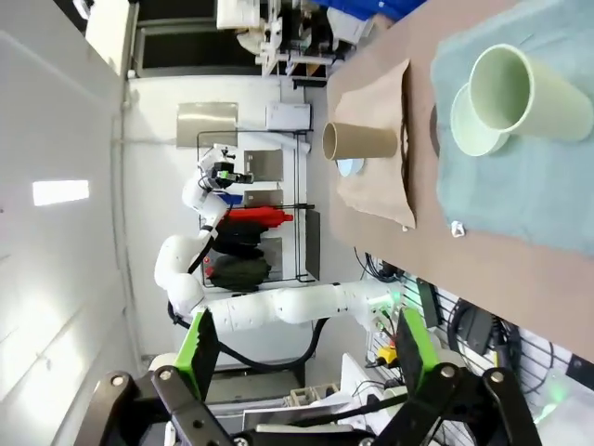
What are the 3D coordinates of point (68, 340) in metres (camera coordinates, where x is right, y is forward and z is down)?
(-2.088, 2.410, 0.987)

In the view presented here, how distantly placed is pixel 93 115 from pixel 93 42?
4.147 feet

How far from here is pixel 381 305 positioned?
3.463 feet

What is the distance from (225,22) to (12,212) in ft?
8.067

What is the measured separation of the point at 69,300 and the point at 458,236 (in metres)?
3.210

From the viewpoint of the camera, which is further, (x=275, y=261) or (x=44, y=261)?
(x=275, y=261)

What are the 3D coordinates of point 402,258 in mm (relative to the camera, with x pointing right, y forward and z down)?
(239, 764, 66)

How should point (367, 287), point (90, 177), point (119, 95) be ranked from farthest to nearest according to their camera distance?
point (119, 95) → point (90, 177) → point (367, 287)

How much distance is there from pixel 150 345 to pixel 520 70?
5018mm

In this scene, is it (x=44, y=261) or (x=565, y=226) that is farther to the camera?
(x=44, y=261)

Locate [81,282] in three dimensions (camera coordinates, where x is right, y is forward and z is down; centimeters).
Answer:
(-219.8, 285.7, 51.4)

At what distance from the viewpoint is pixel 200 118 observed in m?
4.072

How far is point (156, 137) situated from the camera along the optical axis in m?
3.968

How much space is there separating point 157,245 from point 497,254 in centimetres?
429.8

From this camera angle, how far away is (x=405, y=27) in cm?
65.2

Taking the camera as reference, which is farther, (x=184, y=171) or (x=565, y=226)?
(x=184, y=171)

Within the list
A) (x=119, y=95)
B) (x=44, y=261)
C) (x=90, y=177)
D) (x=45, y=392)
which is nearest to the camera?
(x=45, y=392)

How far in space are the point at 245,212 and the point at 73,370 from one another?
2690 mm

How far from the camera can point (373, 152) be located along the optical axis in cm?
73.4

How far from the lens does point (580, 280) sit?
318 mm

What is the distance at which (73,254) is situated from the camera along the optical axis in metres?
2.726

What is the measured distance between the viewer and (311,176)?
4.359 m

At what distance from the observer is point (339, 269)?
3.591m
